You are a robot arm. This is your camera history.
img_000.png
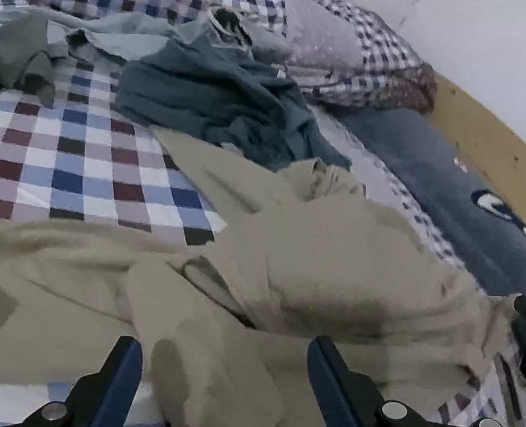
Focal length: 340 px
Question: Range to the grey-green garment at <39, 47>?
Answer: Looks like 0.259 metres.

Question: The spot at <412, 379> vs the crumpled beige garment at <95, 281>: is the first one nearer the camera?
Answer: No

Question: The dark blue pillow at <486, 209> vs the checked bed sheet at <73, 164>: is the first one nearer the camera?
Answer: No

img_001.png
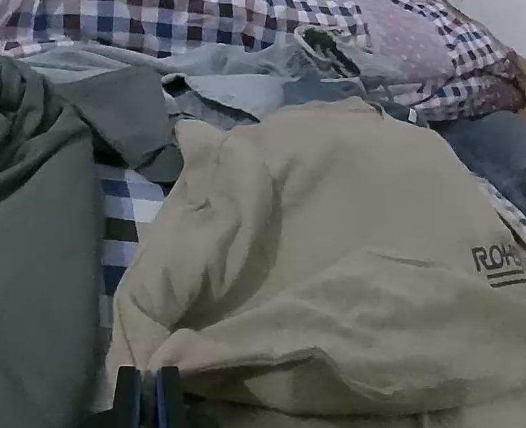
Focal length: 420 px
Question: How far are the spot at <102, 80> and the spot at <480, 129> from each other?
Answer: Straight line: 0.998 metres.

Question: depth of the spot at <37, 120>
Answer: Roughly 0.251 metres.

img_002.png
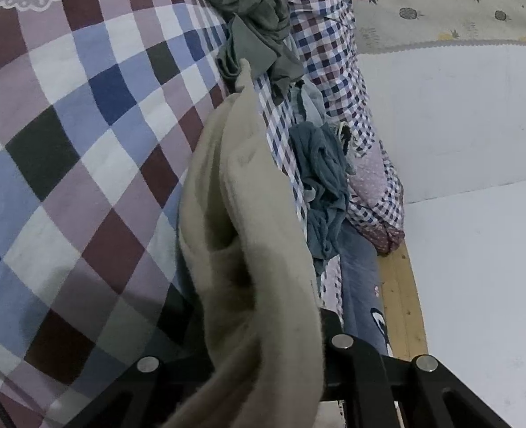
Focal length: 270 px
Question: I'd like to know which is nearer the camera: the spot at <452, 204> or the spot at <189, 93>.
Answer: That's the spot at <189, 93>.

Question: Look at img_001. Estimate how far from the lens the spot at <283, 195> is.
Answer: The camera is 0.301 metres from the spot at <283, 195>.

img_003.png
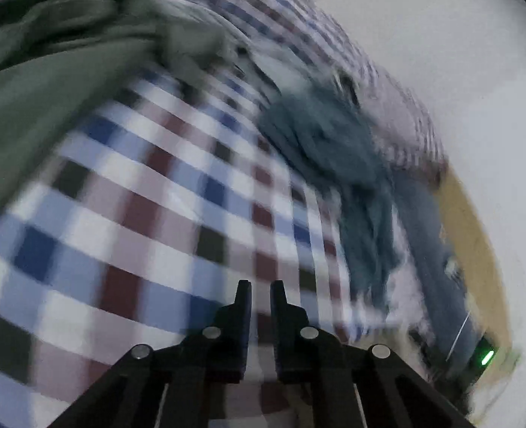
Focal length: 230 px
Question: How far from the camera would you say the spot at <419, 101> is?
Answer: Roughly 1.024 metres from the viewpoint.

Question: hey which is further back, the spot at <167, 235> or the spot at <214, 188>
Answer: That's the spot at <214, 188>.

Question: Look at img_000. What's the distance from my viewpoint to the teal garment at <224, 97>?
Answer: Depth: 0.332 metres.

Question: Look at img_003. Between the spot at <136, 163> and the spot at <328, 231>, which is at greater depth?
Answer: That would be the spot at <328, 231>.

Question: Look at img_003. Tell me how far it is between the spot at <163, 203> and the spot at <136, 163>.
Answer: It's about 0.034 metres.

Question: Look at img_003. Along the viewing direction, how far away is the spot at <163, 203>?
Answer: Somewhere near 0.135 metres.

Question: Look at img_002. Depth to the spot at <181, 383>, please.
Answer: The spot at <181, 383> sits about 0.070 metres away.

